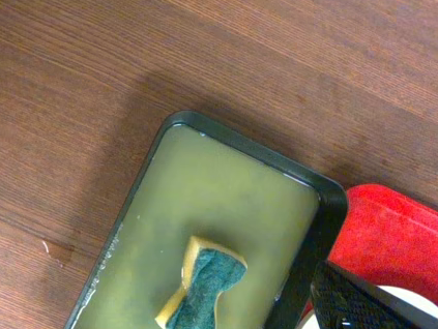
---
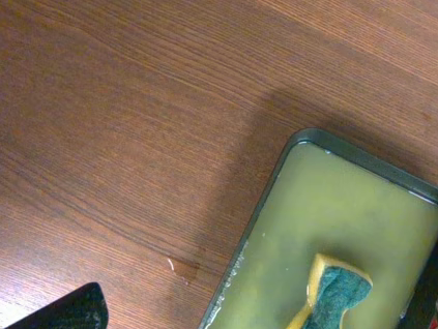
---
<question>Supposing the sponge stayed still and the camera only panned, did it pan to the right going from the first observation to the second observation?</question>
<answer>no</answer>
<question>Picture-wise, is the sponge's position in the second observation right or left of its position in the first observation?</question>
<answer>right</answer>
